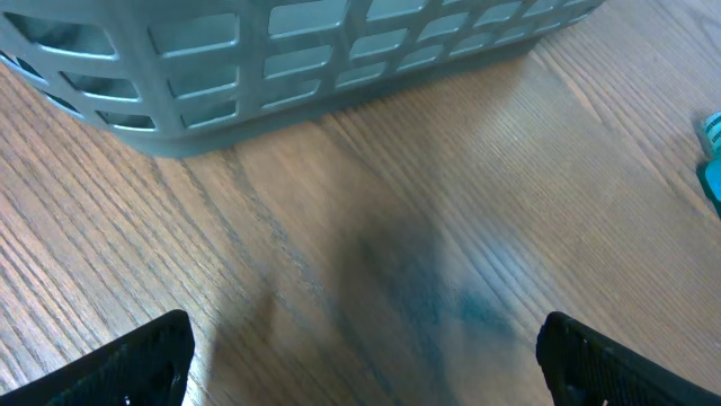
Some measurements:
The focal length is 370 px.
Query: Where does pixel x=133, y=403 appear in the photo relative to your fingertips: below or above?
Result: below
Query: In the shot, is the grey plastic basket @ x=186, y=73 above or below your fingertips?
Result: above
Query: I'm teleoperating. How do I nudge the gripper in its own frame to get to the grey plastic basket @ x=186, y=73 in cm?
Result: 6 to the left, then 6 up, then 5 forward
